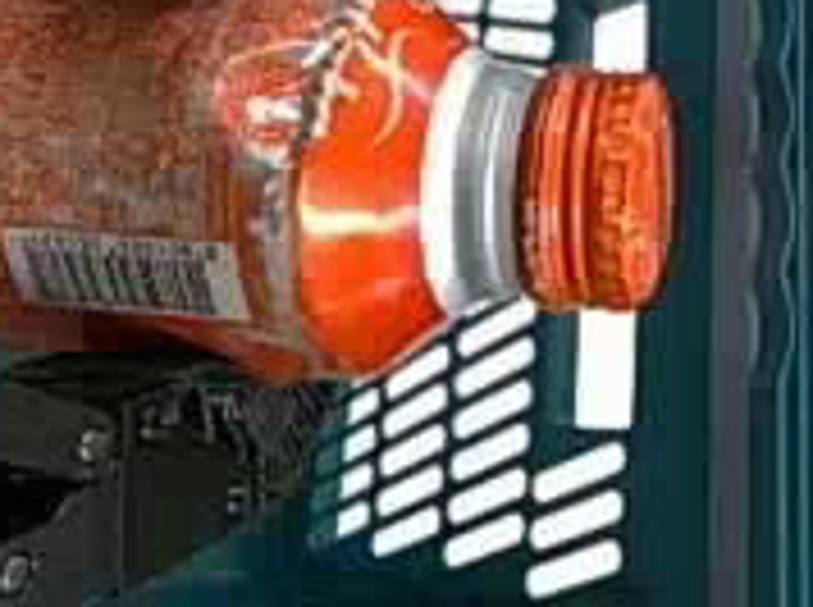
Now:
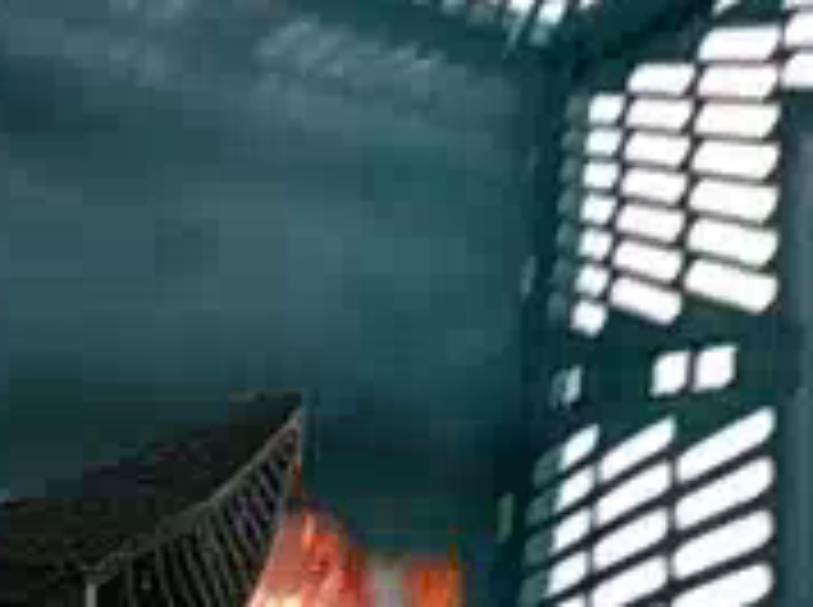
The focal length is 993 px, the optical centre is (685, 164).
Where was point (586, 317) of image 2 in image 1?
hidden
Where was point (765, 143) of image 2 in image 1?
[545, 30]
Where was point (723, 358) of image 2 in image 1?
hidden
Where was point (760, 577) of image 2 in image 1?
[524, 391]
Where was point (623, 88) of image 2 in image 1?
out of view
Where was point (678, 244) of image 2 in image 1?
hidden
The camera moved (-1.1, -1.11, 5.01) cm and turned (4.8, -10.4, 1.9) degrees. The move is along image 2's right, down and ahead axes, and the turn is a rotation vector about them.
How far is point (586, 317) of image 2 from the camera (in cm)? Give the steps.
Same point in image 1: hidden, so can't triangulate
Depth ≈ 37.1 cm
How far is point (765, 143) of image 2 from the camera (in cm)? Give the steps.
Same point in image 1: (545, 30)
Lens distortion: small
Without the rotation = (545, 30) rotated by (-4.8, 10.4, -1.9) degrees = (724, 117)
Disparity in x = 724 - 765 = -41 px
Pixels from centre = 724 - 685 = 39 px
Depth = (focal length × move right - pixels from centre × move ahead) / disparity = (993 × (-1.1) - 39 × 5.01) / (-41) = (-1092.3 - 195.39) / (-41) = -1287.69 / (-41) = 31.4 cm
